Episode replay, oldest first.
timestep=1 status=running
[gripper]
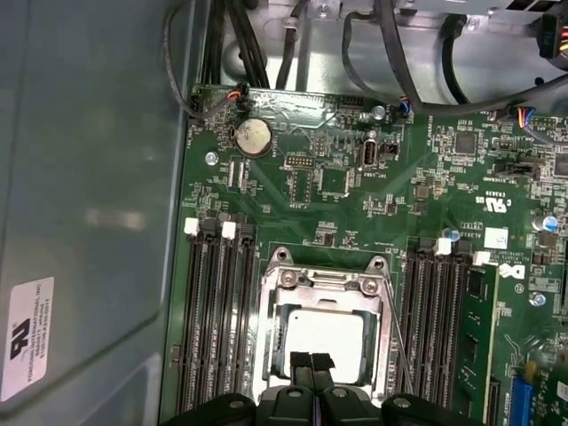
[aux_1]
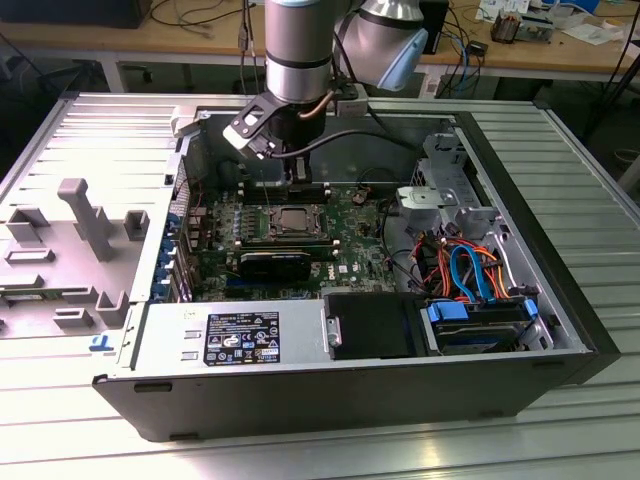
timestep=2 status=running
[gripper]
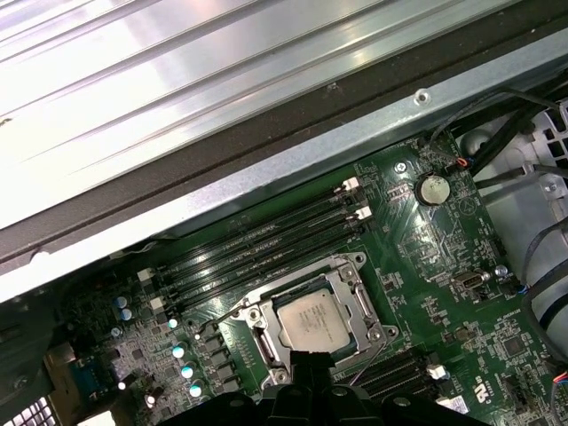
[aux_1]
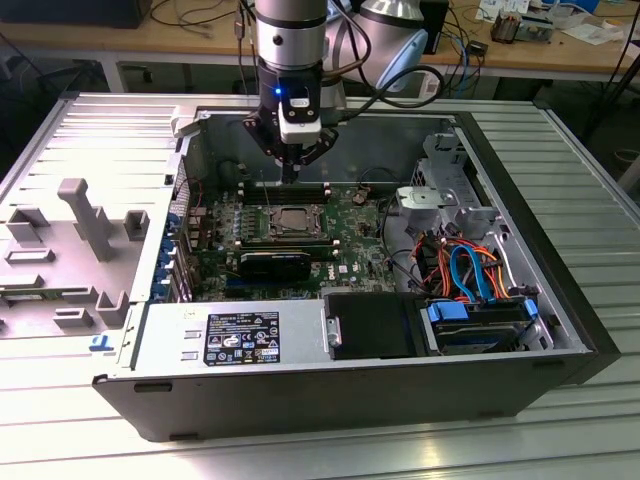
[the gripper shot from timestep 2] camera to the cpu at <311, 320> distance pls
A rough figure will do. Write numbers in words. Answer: Two hundred thirty-six millimetres
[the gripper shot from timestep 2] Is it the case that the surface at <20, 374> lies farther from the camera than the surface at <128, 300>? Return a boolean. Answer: False
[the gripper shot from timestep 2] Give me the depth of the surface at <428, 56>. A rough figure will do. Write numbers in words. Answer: Ninety-six millimetres
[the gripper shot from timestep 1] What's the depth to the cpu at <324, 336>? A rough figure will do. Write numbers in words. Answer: One hundred ninety-four millimetres
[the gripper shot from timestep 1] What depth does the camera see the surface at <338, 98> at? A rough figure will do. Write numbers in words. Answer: Two hundred four millimetres
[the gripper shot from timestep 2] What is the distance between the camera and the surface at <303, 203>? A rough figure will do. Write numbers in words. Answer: Two hundred forty-three millimetres
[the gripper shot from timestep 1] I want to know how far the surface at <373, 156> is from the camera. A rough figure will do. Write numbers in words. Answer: One hundred ninety-two millimetres
